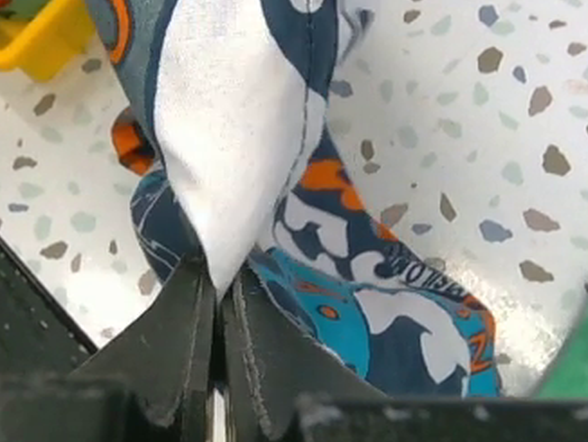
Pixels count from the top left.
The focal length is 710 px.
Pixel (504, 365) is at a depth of 0.41 m.
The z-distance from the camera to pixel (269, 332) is 0.10 m.
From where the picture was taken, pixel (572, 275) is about 0.42 m away.
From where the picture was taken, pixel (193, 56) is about 0.11 m away.
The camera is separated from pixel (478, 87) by 0.46 m.
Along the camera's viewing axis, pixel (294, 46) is 0.11 m out.
